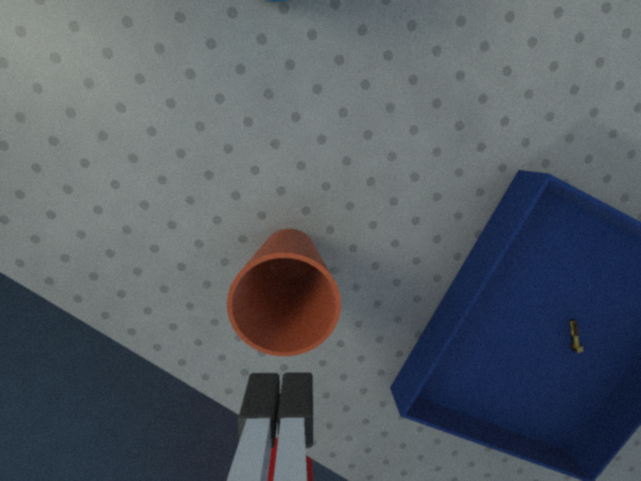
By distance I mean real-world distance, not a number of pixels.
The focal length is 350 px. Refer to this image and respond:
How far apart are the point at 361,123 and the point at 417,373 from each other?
8.72 inches

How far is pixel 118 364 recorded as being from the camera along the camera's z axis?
723 mm

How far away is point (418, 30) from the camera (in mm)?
258

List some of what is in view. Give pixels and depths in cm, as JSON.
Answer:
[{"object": "tray", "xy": [527, 336], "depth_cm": 33.3}, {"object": "cup", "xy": [284, 297], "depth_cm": 27.3}, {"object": "bolt", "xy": [575, 339], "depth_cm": 32.9}]

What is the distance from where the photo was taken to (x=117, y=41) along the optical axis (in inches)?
9.80

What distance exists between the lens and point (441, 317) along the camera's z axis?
0.310 meters

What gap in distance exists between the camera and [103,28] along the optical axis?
246mm

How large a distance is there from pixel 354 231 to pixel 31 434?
59.9 cm

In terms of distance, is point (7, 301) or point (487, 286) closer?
point (487, 286)

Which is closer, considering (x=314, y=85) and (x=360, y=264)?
(x=314, y=85)

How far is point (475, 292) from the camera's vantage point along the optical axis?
27.9 cm

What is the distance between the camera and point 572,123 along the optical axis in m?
0.283

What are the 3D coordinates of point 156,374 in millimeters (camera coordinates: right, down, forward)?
(-364, 297, 767)

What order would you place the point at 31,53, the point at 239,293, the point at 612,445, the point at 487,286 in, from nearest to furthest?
the point at 239,293
the point at 31,53
the point at 487,286
the point at 612,445

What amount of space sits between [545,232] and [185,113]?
31.7 centimetres

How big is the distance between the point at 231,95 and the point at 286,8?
0.073 metres

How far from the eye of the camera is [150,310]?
1.006 ft

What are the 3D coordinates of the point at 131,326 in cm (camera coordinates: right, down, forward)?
(-16.9, 7.7, 31.0)
